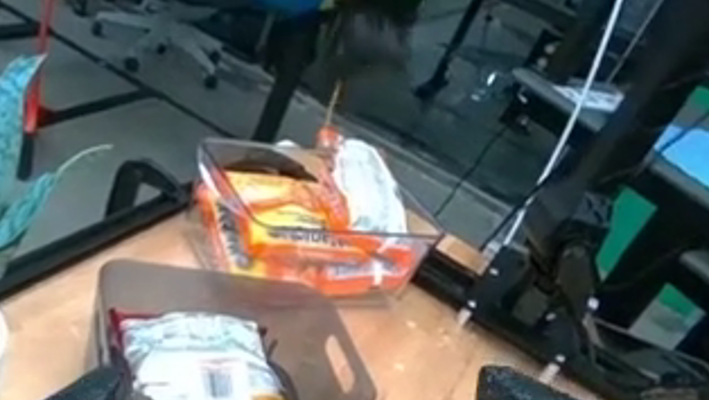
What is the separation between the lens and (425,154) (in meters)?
3.706

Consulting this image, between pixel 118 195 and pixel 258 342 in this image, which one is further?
pixel 118 195

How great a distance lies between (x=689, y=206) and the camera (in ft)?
3.730

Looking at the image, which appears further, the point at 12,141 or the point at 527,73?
the point at 527,73

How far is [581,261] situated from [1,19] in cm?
315.3

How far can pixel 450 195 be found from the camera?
3511mm

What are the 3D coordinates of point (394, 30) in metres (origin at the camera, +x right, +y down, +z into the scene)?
(0.029, -0.140, 0.636)

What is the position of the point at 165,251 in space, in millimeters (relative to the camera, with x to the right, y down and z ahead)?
(-188, 51, 707)

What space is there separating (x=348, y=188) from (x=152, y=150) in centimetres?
212.2

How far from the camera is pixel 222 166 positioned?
75.6 cm

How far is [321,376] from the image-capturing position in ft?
1.889

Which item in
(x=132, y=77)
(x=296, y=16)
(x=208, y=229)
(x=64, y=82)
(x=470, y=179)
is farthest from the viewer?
(x=470, y=179)

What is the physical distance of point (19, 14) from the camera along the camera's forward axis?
10.797 ft

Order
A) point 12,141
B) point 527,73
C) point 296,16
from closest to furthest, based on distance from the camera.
point 12,141 → point 527,73 → point 296,16

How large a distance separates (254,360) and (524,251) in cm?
43.6

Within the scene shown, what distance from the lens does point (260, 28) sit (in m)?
3.608

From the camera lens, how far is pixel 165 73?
3448 millimetres

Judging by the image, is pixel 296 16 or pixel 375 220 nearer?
pixel 375 220

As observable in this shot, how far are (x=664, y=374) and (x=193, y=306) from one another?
0.567 m

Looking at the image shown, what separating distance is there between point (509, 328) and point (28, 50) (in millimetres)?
2804

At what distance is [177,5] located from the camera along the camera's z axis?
356.2 centimetres

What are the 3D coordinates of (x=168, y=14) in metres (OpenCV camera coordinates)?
(-0.928, -0.914, 3.592)

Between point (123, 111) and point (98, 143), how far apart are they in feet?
1.128
